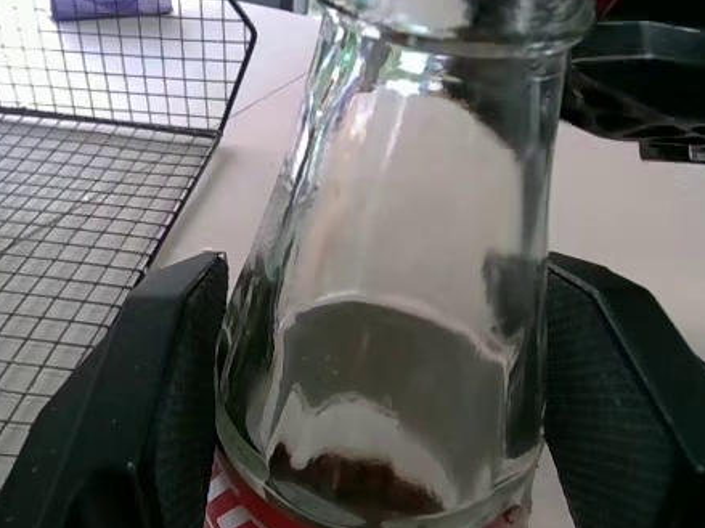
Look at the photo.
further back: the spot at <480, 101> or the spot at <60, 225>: the spot at <60, 225>
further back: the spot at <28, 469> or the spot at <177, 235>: the spot at <177, 235>
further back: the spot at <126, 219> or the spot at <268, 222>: the spot at <126, 219>
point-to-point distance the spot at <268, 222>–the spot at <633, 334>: 1.8 inches
